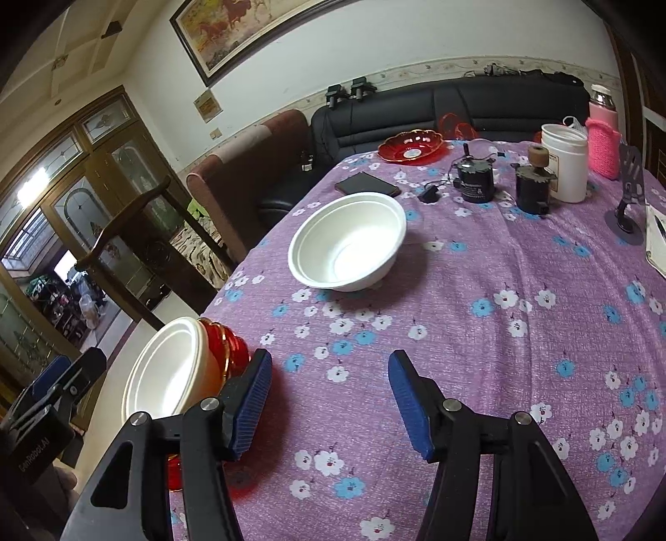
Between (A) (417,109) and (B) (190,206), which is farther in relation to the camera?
(B) (190,206)

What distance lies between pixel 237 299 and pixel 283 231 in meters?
0.161

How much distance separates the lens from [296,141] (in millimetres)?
1525

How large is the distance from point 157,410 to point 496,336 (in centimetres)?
34.0

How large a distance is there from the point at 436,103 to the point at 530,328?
130.7 cm

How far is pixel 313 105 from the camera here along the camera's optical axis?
4.891 ft

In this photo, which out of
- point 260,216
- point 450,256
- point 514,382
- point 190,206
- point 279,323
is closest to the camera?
point 514,382

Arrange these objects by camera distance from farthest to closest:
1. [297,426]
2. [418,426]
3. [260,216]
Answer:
1. [260,216]
2. [297,426]
3. [418,426]

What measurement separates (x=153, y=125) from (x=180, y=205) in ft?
8.935

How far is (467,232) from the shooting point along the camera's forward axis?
0.289 meters

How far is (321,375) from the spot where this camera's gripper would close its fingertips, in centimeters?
12.4

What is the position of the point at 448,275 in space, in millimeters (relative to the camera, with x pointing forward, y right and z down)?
(259, 133, -13)

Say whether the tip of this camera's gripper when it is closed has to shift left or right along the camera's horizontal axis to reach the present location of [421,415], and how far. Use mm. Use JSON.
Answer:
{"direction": "right", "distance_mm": 29}

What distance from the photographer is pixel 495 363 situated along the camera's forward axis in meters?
0.175

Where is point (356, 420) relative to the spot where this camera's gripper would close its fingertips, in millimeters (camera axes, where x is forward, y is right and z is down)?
(67, 23, 78)

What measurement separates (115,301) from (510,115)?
3679 mm

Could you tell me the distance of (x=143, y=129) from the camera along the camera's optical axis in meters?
2.070

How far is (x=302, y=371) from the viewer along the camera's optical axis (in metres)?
0.253

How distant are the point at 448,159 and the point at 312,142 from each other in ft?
4.195

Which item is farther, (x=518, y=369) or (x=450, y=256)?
(x=450, y=256)

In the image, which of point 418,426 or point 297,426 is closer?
point 418,426

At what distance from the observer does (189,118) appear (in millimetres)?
1931

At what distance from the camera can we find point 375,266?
0.793 feet

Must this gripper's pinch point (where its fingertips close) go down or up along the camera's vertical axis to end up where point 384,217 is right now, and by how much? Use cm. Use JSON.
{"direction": "up", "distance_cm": 12.3}

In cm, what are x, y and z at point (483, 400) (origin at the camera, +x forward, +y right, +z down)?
(16.1, 12.4, 9.0)

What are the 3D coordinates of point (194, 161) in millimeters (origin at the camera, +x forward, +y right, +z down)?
(2421, -1555, -1471)

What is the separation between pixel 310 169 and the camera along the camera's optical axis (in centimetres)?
144.4
